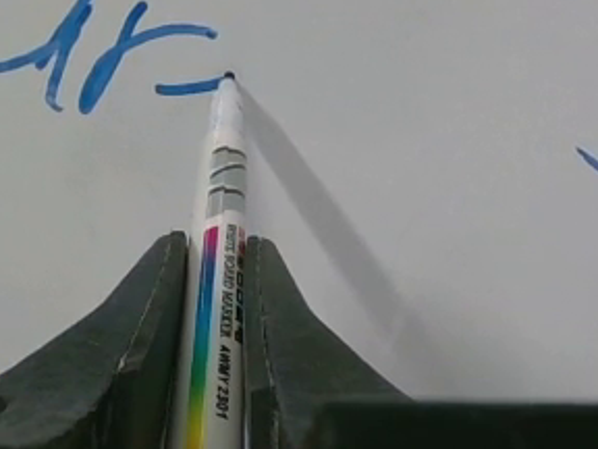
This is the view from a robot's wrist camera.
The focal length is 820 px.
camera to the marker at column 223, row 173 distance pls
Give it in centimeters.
15.9 centimeters.
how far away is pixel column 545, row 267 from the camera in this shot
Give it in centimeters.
22.0 centimeters.
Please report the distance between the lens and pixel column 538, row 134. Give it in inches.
8.1 inches.
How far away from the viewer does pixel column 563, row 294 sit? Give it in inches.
8.8 inches.
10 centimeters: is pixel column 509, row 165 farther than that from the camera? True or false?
True.
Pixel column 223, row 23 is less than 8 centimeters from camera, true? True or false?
False.
